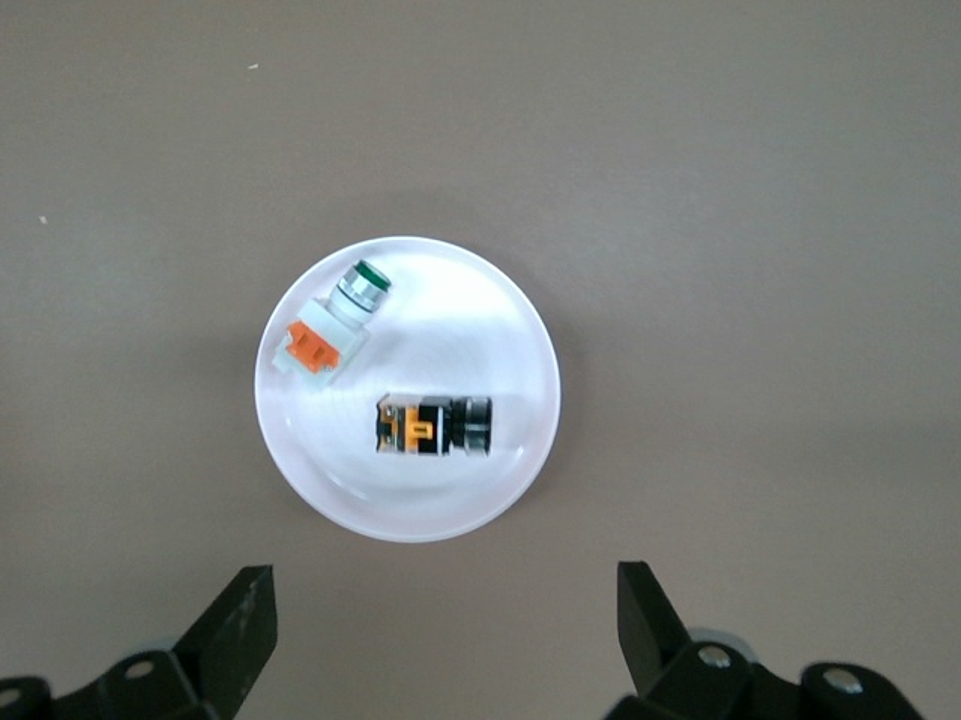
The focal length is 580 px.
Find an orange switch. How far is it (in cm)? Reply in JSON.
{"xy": [433, 428], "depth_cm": 33.0}
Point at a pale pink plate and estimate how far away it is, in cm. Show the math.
Pixel: (511, 308)
Edges: (254, 390), (560, 390)
Span in the image = 560 - 254 = 306 px
Physical span ≈ 18.5 cm
Depth = focal length * physical span / span in the image = 580 * 18.5 / 306 = 35.1 cm
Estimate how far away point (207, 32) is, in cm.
34.3
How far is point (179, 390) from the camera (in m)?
0.373
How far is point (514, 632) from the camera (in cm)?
37.9
